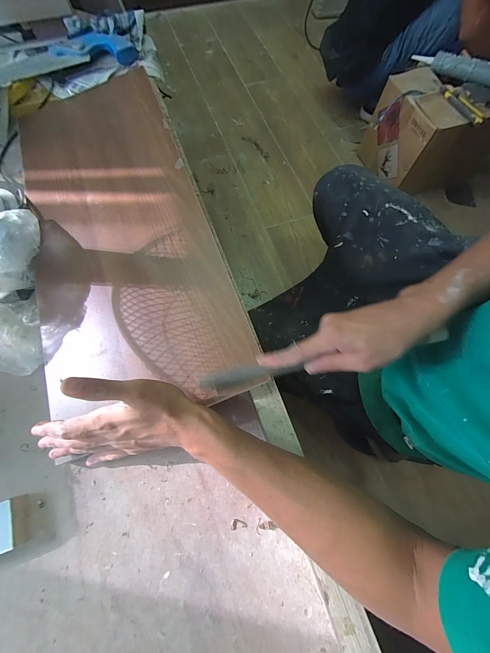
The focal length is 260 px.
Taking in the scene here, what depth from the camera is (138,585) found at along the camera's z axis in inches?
11.75

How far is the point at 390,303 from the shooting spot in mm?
300

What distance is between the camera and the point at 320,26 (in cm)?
138.0

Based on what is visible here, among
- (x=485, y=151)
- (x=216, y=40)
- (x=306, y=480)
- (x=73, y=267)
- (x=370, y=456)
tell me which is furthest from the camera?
(x=216, y=40)

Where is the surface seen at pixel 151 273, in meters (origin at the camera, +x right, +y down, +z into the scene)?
(-0.138, -0.078, 0.390)

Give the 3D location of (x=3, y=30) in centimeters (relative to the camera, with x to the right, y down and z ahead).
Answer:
(-50.1, -61.4, 54.9)

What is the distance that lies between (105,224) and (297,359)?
36.8 cm

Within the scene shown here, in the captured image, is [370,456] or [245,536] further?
[370,456]

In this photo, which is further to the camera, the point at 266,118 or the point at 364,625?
the point at 266,118

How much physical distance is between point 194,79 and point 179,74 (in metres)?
0.070

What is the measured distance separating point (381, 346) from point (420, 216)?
36.1 centimetres

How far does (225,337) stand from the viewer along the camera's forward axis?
13.52 inches

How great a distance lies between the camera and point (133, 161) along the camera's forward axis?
0.457m

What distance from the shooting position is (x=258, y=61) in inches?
49.45

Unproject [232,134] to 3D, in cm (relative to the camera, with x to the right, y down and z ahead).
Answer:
(-5.0, -78.9, 108.8)

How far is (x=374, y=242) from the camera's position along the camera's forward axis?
0.517m

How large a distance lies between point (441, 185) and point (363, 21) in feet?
1.943

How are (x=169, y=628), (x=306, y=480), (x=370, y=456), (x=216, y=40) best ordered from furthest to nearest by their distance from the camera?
(x=216, y=40) > (x=370, y=456) > (x=169, y=628) > (x=306, y=480)

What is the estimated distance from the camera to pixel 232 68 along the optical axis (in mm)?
1218

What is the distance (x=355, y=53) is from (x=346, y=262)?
905 millimetres

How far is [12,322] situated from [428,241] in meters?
0.694

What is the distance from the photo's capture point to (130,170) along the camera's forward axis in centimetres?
45.5

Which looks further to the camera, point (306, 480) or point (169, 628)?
point (169, 628)
